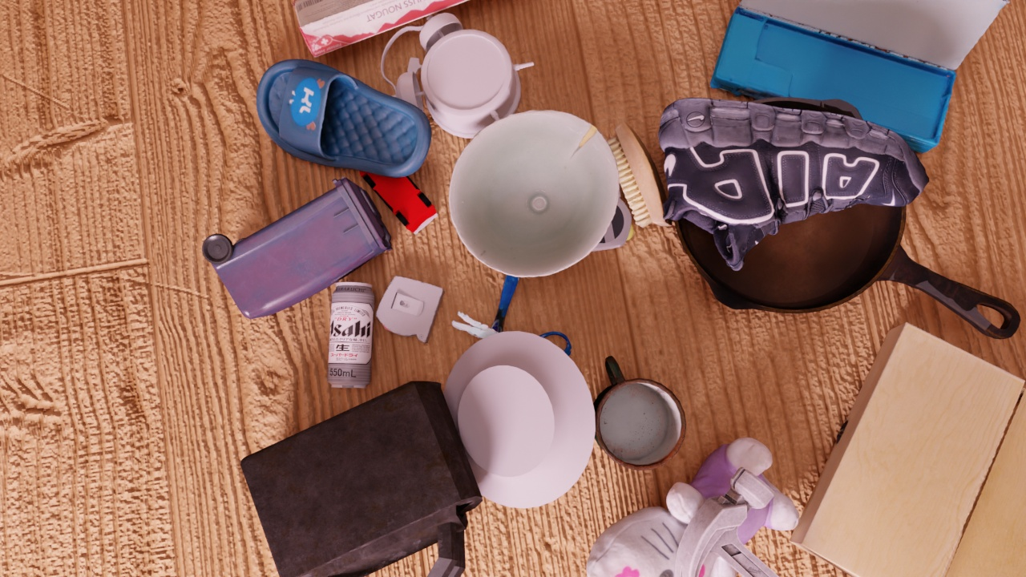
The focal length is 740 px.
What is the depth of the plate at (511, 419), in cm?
71.8
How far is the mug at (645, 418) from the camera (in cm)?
72.7
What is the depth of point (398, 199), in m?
0.775
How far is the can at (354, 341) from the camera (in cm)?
75.9
